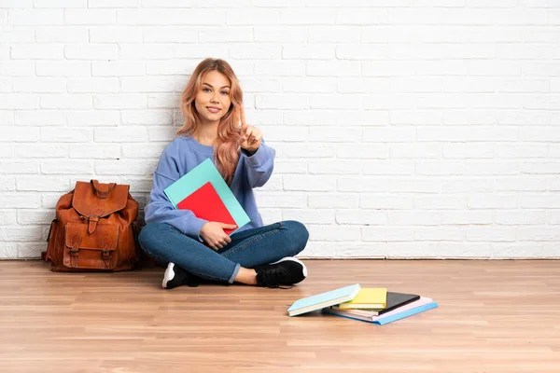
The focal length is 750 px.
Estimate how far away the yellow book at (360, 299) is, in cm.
254.3
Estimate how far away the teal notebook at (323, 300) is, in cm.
254.8
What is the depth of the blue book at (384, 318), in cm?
255.5
